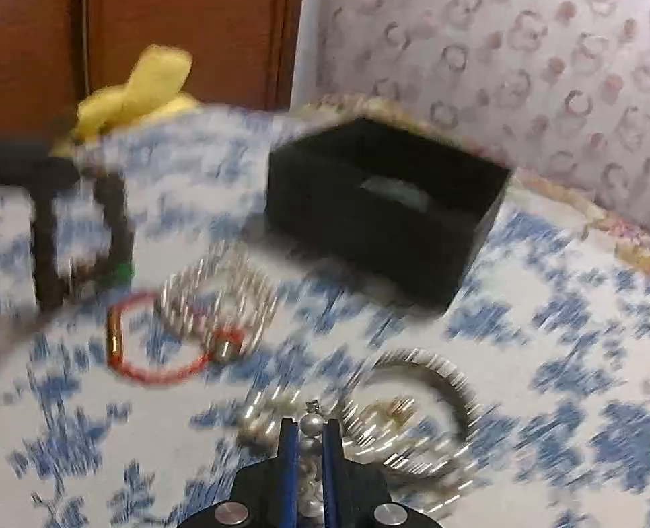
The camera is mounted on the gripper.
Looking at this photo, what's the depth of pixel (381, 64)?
~206.0 cm.
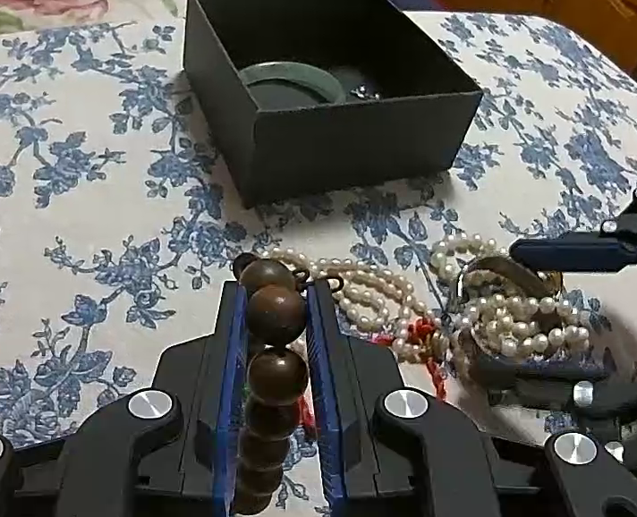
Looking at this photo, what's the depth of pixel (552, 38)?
~49.2 cm.
